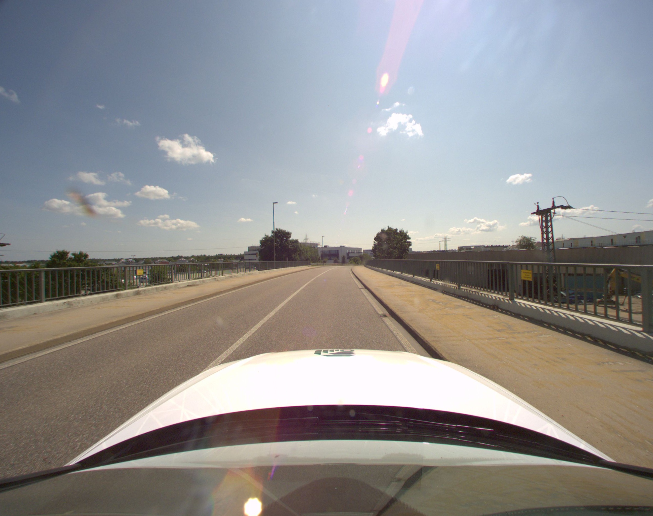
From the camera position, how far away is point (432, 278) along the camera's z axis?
10.7m

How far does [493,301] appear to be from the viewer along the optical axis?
20.2ft

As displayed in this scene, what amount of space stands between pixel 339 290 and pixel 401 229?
147 ft

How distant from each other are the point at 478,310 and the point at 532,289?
1.16 meters

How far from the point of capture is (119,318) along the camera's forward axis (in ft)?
18.9

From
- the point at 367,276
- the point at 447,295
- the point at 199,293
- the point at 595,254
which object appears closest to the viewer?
the point at 447,295

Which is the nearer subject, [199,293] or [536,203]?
[199,293]

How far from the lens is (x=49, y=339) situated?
14.2ft

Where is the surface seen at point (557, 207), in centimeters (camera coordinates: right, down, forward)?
(1648, -354, 1780)

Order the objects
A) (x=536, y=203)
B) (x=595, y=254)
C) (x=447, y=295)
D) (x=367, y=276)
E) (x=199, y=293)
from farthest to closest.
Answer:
(x=595, y=254)
(x=536, y=203)
(x=367, y=276)
(x=199, y=293)
(x=447, y=295)

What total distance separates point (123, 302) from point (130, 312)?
6.62 feet

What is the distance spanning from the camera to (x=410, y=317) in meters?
5.59

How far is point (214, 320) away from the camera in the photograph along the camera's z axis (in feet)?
19.4

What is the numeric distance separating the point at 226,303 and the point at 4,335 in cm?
442

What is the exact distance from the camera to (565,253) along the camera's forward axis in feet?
177

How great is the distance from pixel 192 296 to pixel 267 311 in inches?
151

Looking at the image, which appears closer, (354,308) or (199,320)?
(199,320)

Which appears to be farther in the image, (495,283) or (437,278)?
(437,278)

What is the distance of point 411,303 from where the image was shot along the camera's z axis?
717 centimetres

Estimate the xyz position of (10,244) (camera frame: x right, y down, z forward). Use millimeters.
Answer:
(-25076, -977, 19131)

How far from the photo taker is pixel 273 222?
99.4 ft

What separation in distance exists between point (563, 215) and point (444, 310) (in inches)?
718

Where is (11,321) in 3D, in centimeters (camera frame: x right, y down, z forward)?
(-719, 144, 549)
